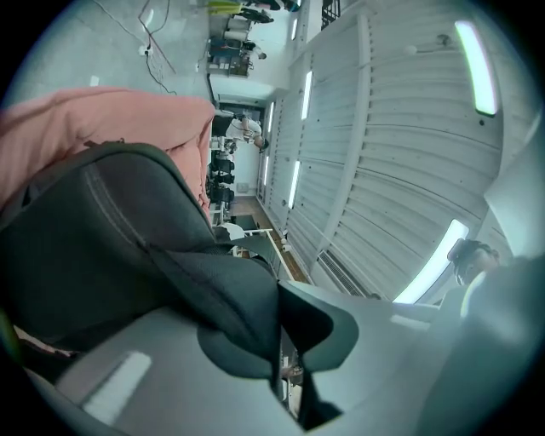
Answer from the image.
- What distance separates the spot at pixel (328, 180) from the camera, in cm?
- Close to 255.4 centimeters.
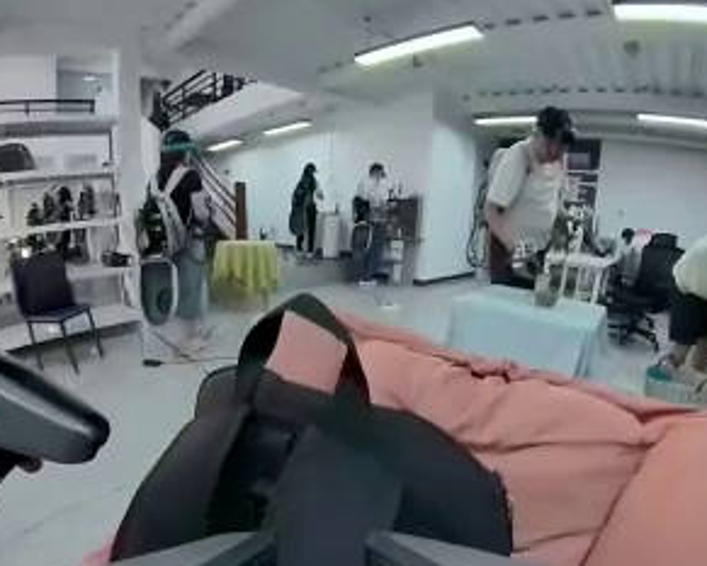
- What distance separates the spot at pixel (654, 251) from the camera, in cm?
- Close to 332.0 centimeters.
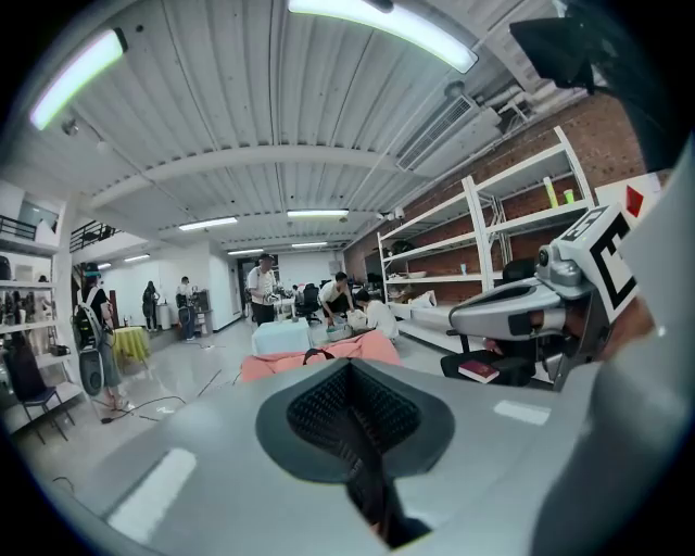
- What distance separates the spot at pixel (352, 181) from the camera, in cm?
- Close to 275.0 centimeters.
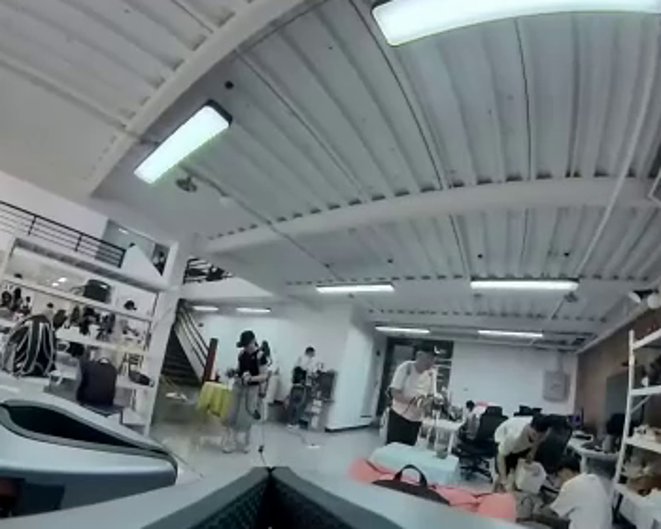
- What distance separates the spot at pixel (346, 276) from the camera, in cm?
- Close to 502.7 centimeters.
